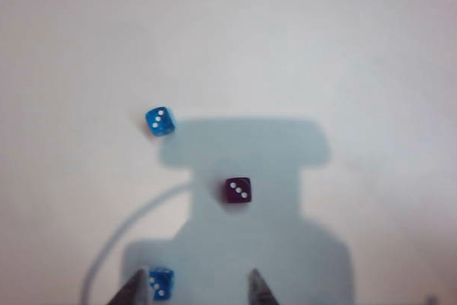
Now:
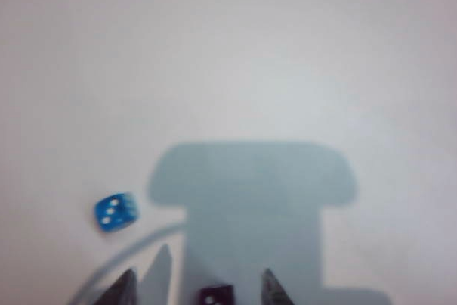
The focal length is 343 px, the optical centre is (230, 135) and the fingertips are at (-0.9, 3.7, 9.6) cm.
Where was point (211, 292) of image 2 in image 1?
[234, 180]
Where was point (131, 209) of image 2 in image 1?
[172, 119]
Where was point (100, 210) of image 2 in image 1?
[150, 116]
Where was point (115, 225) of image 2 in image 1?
[160, 131]
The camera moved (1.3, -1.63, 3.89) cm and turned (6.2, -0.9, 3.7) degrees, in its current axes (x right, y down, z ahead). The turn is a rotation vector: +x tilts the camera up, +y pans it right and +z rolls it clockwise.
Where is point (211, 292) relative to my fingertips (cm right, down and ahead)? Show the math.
Match in image 1: (234, 180)
Lens distortion: small
With the camera's turn undone = (234, 180) rotated by (-6.2, 0.9, -3.7) degrees = (244, 218)
Parallax in y = 218 - 292 = -74 px
Pixels from centre = 218 - 135 = 83 px
Depth = (focal length * move down - pixels from centre * move ahead) / parallax = (343 * (-1.63) - 83 * 3.89) / (-74) = (-559.09 - 322.87) / (-74) = -881.96 / (-74) = 11.9 cm
Right of the camera = (x - centre x) * depth / focal length = (211 - 230) * 11.9 / 343 = -0.7 cm
Down from the camera = (y - centre y) * depth / focal length = (292 - 135) * 11.9 / 343 = 5.4 cm
From the fingertips = (right, down, depth) - fingertips = (-0.7, 5.4, 11.9) - (-0.9, 3.7, 9.6) = (0.2, 1.7, 2.3) cm
Between the fingers? no
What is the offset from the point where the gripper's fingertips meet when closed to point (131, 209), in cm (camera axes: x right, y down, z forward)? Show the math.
Match in image 1: (172, 119)
Lens distortion: small
With the camera's turn undone = (172, 119) rotated by (-6.2, 0.9, -3.7) degrees = (178, 160)
Parallax in y = 160 - 209 = -49 px
Pixels from centre = 160 - 135 = 25 px
Depth = (focal length * move down - pixels from centre * move ahead) / parallax = (343 * (-1.63) - 25 * 3.89) / (-49) = (-559.09 - 97.25) / (-49) = -656.34 / (-49) = 13.4 cm
Right of the camera = (x - centre x) * depth / focal length = (131 - 230) * 13.4 / 343 = -3.9 cm
Down from the camera = (y - centre y) * depth / focal length = (209 - 135) * 13.4 / 343 = 2.9 cm
From the fingertips = (right, down, depth) - fingertips = (-3.9, 2.9, 13.4) - (-0.9, 3.7, 9.6) = (-3.0, -0.8, 3.8) cm
Between the fingers? no
